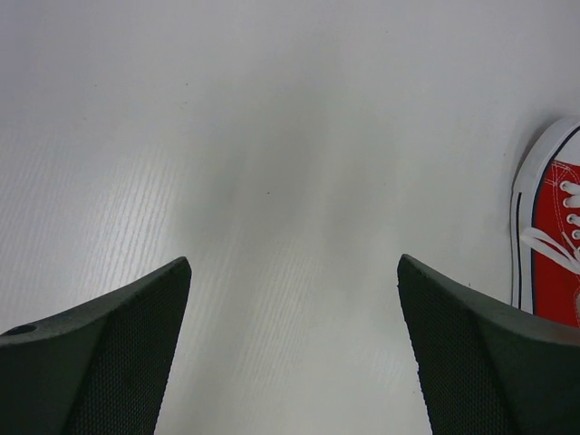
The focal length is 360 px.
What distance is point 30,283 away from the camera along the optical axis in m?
0.26

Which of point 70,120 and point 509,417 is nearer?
point 509,417

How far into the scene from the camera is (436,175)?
13.42 inches

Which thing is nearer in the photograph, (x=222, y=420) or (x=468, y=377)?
(x=468, y=377)

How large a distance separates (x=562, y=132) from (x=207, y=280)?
360mm

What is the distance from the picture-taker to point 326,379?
1.060 ft

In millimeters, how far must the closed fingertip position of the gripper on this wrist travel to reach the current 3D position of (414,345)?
57

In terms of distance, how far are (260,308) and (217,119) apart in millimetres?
160

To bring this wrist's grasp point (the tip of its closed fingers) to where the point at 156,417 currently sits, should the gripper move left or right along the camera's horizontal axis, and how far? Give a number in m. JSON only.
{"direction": "left", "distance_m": 0.042}

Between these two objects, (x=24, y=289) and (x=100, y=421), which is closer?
(x=100, y=421)

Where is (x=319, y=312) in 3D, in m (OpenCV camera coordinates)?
(0.022, 0.083, 0.317)

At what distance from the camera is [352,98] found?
0.31 m

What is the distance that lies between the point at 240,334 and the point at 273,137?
0.17m

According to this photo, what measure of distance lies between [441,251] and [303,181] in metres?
0.16

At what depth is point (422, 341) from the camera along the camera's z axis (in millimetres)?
118

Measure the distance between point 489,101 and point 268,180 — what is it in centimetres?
24.0

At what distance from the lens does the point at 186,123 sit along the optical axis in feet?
0.91

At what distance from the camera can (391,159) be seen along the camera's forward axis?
327mm

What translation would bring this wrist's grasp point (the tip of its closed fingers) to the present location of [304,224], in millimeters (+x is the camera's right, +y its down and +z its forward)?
(10, -14, 159)

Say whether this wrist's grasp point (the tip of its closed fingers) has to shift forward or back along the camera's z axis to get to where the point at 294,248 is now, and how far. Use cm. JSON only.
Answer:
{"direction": "forward", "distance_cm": 15.8}

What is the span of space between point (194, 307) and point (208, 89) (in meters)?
0.17

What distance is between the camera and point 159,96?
271mm

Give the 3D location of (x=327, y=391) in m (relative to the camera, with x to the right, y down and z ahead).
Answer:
(0.030, 0.159, 0.324)

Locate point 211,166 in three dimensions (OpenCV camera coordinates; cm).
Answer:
(-6.7, -4.2, 28.4)

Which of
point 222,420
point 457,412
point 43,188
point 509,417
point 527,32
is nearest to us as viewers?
point 509,417

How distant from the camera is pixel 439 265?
348 millimetres

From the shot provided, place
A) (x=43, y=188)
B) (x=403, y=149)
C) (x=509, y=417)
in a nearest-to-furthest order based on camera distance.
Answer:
(x=509, y=417) → (x=43, y=188) → (x=403, y=149)
